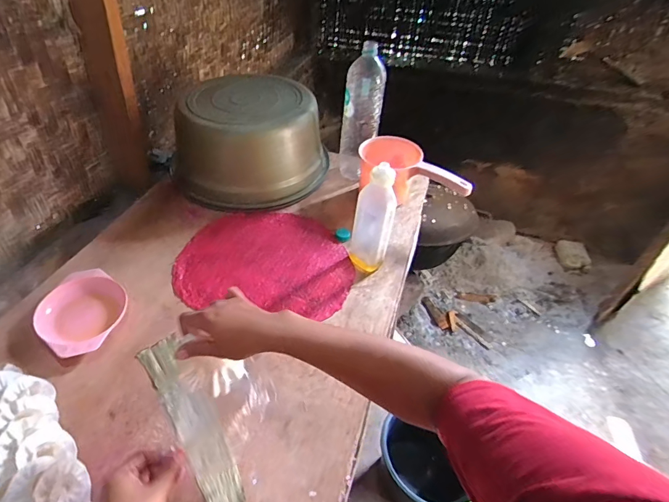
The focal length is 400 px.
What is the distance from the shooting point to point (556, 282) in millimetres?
2232

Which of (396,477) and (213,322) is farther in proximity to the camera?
(396,477)

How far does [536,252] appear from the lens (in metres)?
2.32

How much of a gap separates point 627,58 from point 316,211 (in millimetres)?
1494

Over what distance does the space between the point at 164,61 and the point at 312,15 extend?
1122 mm

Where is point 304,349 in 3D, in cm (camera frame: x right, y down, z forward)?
(-3.6, 11.5, 46.8)

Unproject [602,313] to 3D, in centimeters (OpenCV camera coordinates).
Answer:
(124.6, 29.5, 204.1)

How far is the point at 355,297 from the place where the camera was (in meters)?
0.77

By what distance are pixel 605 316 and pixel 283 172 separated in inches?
71.69

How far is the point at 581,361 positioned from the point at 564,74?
124.0cm

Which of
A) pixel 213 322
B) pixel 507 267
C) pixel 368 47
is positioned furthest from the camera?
pixel 507 267

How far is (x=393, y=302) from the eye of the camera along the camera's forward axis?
770mm

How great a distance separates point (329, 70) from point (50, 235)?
5.339 ft

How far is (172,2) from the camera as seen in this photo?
1054 mm

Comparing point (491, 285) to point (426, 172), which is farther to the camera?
point (491, 285)

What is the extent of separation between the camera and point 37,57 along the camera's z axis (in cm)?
75.9

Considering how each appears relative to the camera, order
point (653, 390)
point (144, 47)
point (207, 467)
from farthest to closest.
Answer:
1. point (653, 390)
2. point (144, 47)
3. point (207, 467)

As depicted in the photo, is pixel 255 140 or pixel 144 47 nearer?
pixel 255 140

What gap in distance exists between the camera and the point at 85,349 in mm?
610

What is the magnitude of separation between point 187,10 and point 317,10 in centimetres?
102.3

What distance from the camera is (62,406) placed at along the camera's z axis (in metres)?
0.55

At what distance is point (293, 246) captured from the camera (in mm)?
862

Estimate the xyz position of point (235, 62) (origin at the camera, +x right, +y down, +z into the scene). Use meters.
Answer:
(-0.388, -0.730, 1.519)
